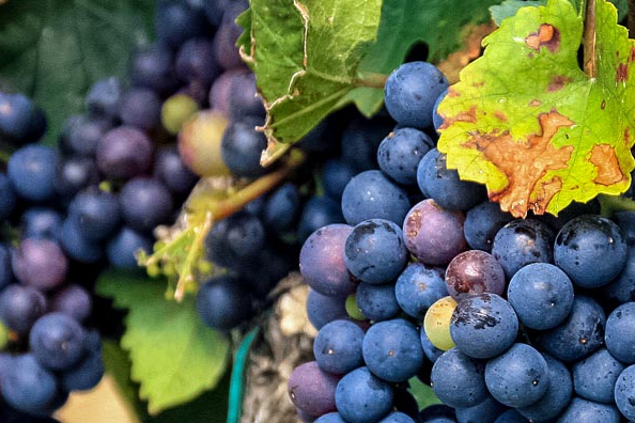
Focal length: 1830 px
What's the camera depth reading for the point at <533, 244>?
0.37 m

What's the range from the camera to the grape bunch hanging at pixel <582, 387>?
0.37 m

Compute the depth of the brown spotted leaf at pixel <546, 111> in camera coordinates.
0.37 m

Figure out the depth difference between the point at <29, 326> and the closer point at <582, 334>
0.11 m

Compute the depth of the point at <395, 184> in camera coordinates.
0.40 m

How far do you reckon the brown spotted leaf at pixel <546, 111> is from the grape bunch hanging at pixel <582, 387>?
0.06 m

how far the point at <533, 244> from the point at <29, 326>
0.17 m

